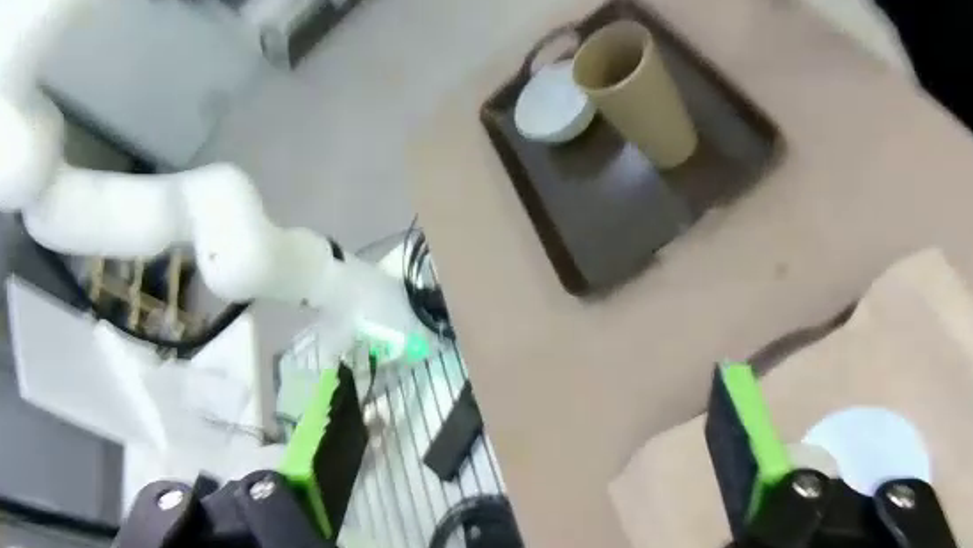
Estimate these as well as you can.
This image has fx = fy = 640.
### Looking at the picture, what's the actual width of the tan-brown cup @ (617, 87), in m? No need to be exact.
About 0.08 m, judging by the image.

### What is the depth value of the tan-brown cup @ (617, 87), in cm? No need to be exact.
About 58 cm.

